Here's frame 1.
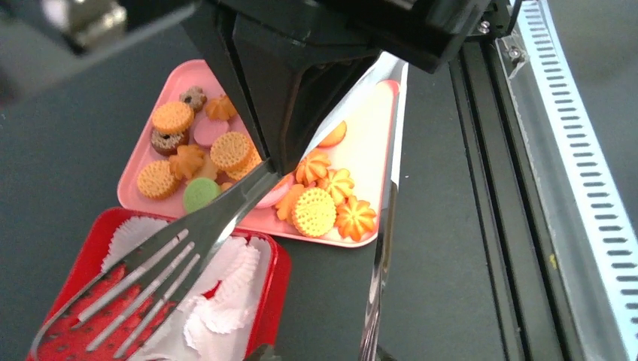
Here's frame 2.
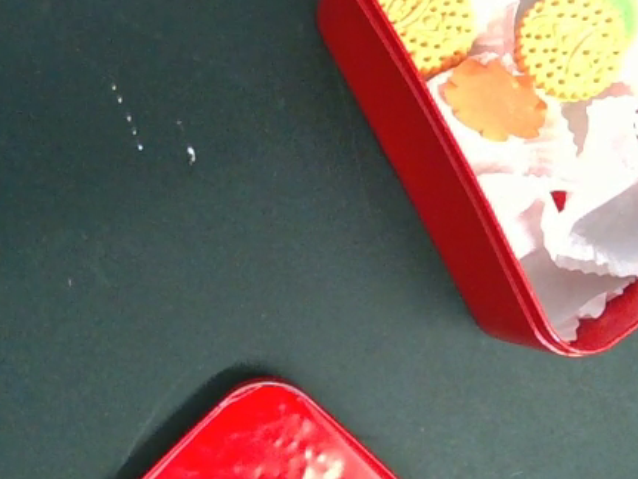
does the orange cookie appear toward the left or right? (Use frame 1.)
Left.
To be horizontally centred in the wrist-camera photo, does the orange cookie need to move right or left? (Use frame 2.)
Left.
